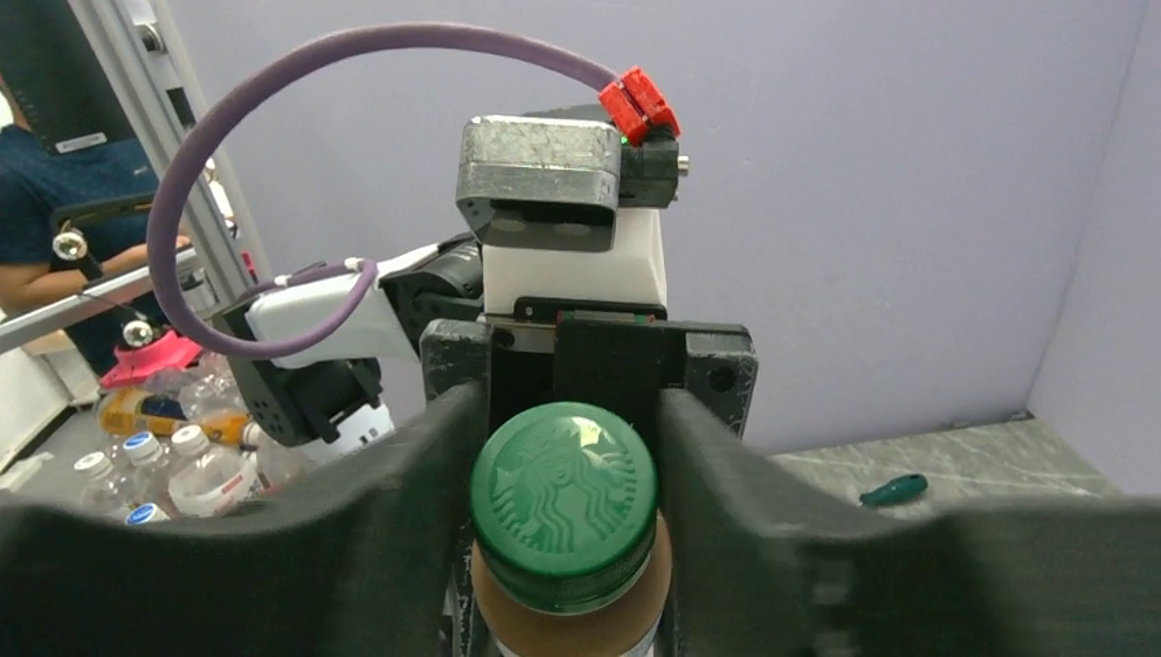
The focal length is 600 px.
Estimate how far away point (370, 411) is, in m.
0.506
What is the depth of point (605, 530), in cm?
11.1
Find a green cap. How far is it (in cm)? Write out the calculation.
Position in the image: (562, 475)
Edge pixels: (564, 403), (564, 613)
Span in pixels = 613 - 403 = 210 px
True span ~ 4.2 cm
Depth = focal length * true span / span in pixels = 600 * 4.2 / 210 = 12.0 cm
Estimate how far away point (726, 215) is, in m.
0.700
